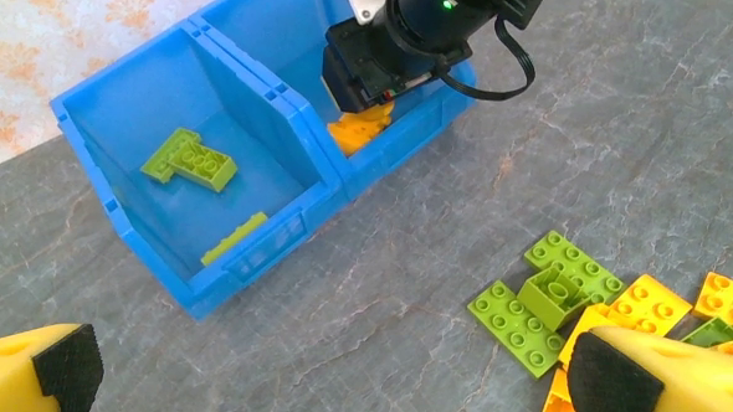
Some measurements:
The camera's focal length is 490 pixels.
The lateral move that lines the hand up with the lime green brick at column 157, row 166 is 18.4 cm to the left.
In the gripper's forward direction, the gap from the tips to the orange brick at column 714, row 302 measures 17.8 cm.
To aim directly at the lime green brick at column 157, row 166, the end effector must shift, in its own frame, down.
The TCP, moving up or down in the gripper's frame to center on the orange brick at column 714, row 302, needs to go 14.3 cm down.
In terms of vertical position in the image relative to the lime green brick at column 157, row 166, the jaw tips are further down.
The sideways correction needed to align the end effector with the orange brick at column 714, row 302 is 24.5 cm to the right.
